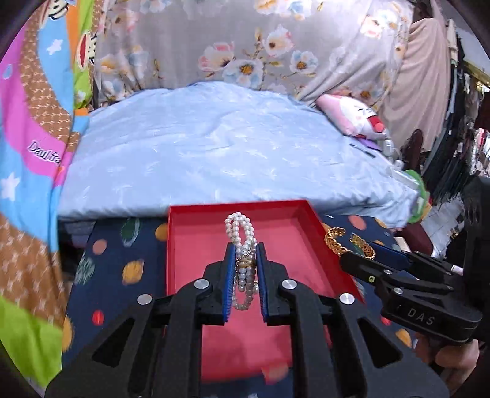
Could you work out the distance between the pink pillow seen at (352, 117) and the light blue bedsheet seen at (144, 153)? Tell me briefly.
Approximately 927 mm.

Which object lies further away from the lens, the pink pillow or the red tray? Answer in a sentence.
The pink pillow is the farther one.

